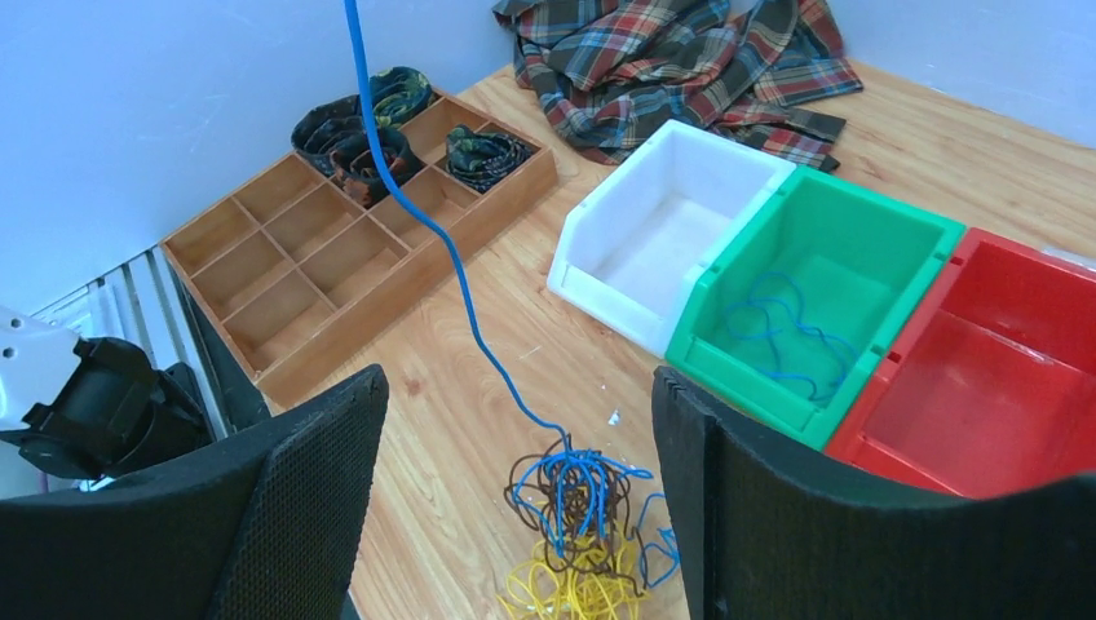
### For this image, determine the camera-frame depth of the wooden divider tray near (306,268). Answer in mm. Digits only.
528

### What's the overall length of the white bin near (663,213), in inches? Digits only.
7.3

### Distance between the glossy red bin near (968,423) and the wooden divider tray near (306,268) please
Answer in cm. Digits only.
54.8

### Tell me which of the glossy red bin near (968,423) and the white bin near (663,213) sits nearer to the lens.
glossy red bin

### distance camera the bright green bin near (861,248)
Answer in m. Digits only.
0.430

